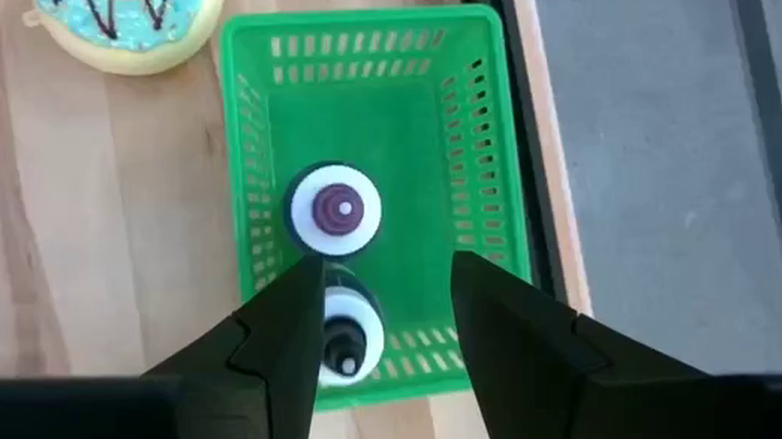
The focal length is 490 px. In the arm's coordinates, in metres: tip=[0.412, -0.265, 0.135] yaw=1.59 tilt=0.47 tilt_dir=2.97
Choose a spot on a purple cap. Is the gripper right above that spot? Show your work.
Purple cap: at (336, 206)
Going straight down, the gripper lands at: (348, 260)
Offset right in the picture ≈ -0.013 m
Offset up in the picture ≈ 0.018 m
Picture right, in the arm's axes = (cos(yaw), sin(yaw)) = (cos(1.59), sin(1.59)) = (-0.019, 1.000)
Picture up, in the arm's axes = (-sin(yaw), cos(yaw)) = (-1.000, -0.019)
Move = offset right · picture right + offset up · picture up = -0.013 · (-0.019, 1.000) + 0.018 · (-1.000, -0.019) = (-0.018, -0.013) m
New position = tip + move = (0.412, -0.265) + (-0.018, -0.013) = (0.394, -0.278) m
Length of the move = √((-0.018)² + (-0.013)²) = 0.022 m
Lined up (within 0.02 m)? 0.022 ≥ 0.02, so no
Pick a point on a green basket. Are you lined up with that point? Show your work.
Green basket: at (363, 87)
Going straight down, the gripper lands at: (348, 260)
Offset right in the picture ≈ 0.007 m
Offset up in the picture ≈ 0.086 m
Picture right, in the arm's axes = (cos(yaw), sin(yaw)) = (cos(1.59), sin(1.59)) = (-0.019, 1.000)
Picture up, in the arm's axes = (-sin(yaw), cos(yaw)) = (-1.000, -0.019)
Move = offset right · picture right + offset up · picture up = 0.007 · (-0.019, 1.000) + 0.086 · (-1.000, -0.019) = (-0.086, 0.005) m
New position = tip + move = (0.412, -0.265) + (-0.086, 0.005) = (0.326, -0.260) m
Length of the move = √((-0.086)² + 0.005²) = 0.086 m
Lined up (within 0.02 m)? 0.086 ≥ 0.02, so no
